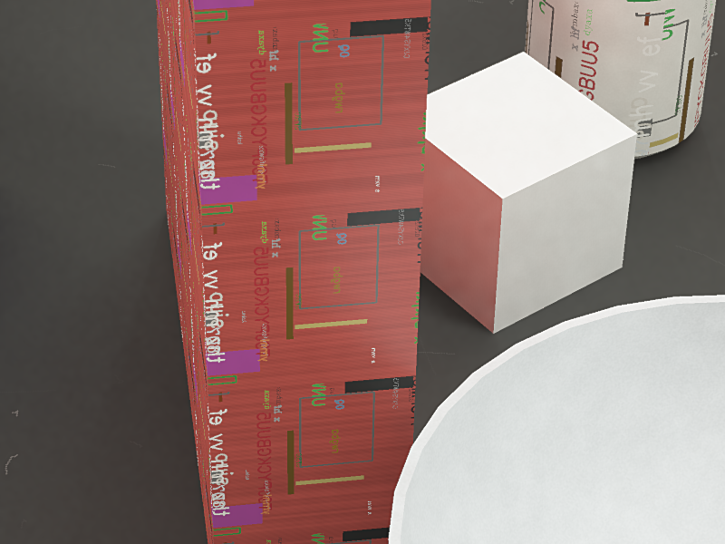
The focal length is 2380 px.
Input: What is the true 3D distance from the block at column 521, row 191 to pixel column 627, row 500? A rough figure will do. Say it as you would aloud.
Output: Four inches.
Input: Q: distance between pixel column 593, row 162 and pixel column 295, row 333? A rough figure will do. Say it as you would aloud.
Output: Seven inches.
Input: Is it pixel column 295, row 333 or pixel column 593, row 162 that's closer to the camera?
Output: Pixel column 295, row 333.
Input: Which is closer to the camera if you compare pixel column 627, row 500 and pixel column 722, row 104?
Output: Pixel column 627, row 500.
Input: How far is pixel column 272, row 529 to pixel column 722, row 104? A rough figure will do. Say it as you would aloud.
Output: Twelve inches.
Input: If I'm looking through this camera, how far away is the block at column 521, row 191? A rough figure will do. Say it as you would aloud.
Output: Thirty inches.
